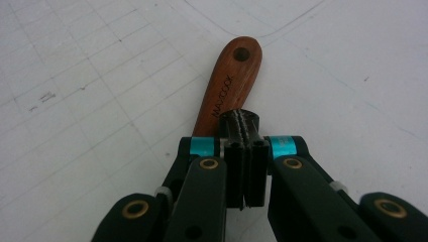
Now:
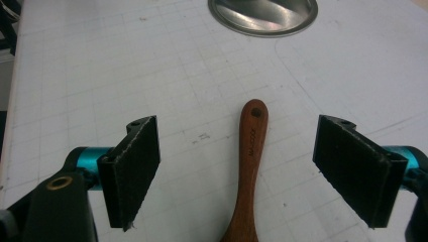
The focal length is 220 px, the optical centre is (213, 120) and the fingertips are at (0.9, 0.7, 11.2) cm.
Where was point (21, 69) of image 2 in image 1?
out of view
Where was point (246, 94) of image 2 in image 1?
[108, 26]
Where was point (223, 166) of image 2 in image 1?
[76, 130]
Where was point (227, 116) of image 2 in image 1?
[81, 61]
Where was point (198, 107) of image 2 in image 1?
[38, 60]
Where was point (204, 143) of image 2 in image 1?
[47, 106]
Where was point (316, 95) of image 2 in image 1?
[203, 4]
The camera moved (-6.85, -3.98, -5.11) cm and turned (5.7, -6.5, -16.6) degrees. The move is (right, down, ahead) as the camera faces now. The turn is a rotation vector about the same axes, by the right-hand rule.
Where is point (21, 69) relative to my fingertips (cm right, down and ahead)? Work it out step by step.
Match in image 1: out of view, so can't triangulate
Depth: about 23.4 cm
Right of the camera: about -20.7 cm
Down from the camera: about -5.5 cm
From the fingertips = (right, down, depth) - fingertips = (-20.7, -5.5, 23.4) - (0.9, 0.7, 11.2) = (-21.6, -6.2, 12.2) cm
Between the fingers? no
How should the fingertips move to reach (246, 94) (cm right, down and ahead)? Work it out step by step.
Match in image 1: (108, 26)
Lens distortion: small
Corrected for the turn = (108, 26) rotated by (-5.7, 6.5, 16.6) degrees = (166, 33)
Parallax in x = 166 - 246 = -80 px
Pixels from centre = 166 - 213 = -47 px
Depth = (focal length * move right - pixels from centre * move ahead) / parallax = (220 * (-6.85) - (-47) * (-5.11)) / (-80) = (-1507 - 240.17) / (-80) = -1747.17 / (-80) = 21.8 cm
Right of the camera = (x - centre x) * depth / focal length = (246 - 213) * 21.8 / 220 = 3.3 cm
Down from the camera = (y - centre y) * depth / focal length = (94 - 120) * 21.8 / 220 = -2.6 cm
From the fingertips = (right, down, depth) - fingertips = (3.3, -2.6, 21.8) - (0.9, 0.7, 11.2) = (2.4, -3.3, 10.6) cm
Between the fingers? no
